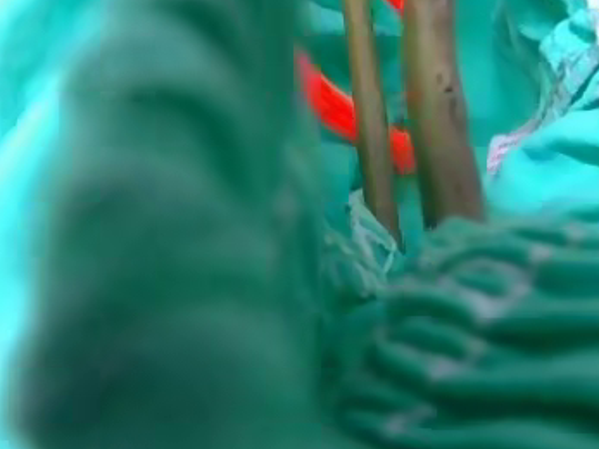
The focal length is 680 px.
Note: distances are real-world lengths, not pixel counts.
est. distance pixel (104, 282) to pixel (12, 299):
7.8 cm
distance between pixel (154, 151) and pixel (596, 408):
6.9 cm
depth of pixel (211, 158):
7.8 cm
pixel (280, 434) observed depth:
7.9 cm
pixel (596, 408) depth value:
9.1 cm
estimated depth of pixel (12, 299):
12.2 cm
